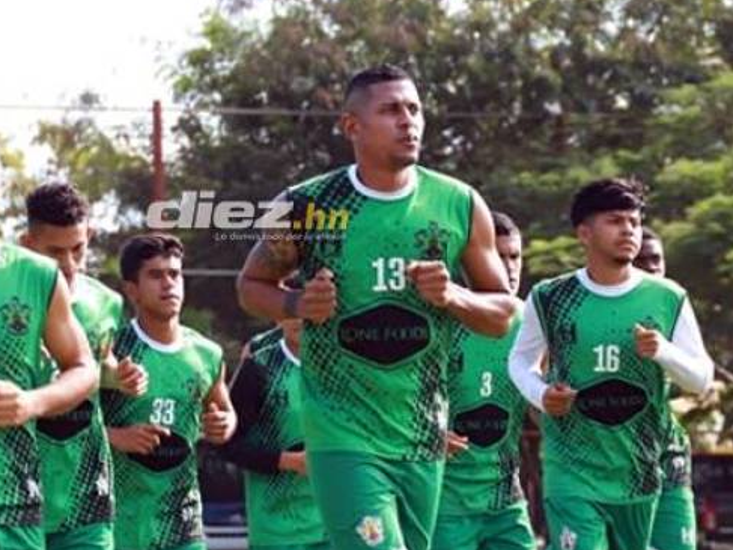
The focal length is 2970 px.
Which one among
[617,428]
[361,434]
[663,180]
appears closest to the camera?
[361,434]

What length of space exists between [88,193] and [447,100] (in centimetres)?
484

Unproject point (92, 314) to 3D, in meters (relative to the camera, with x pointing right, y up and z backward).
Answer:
(-1.09, -0.15, -11.74)

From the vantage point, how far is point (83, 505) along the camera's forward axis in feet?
36.9

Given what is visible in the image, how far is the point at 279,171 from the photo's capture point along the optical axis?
38317 mm

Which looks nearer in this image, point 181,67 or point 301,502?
point 301,502

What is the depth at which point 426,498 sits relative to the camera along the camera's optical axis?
10.0m

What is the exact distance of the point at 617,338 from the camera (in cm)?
1243

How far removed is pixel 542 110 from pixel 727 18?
112 inches

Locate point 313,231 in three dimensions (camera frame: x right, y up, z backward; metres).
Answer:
(-0.18, 0.15, -9.95)

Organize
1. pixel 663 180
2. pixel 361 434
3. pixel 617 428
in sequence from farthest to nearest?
pixel 663 180
pixel 617 428
pixel 361 434

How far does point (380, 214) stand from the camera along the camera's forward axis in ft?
32.5

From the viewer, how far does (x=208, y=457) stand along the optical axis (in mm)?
34222

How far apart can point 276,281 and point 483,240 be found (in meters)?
0.73

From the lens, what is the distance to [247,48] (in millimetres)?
38985

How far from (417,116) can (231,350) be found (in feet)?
90.2

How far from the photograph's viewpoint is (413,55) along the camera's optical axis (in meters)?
38.3

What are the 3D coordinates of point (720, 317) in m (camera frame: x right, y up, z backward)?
(3.97, -0.47, -33.42)

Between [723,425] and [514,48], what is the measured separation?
599cm

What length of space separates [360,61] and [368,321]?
28.9 m

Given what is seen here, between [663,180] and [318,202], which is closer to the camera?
[318,202]

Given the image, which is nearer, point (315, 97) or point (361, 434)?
point (361, 434)

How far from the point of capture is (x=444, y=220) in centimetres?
996
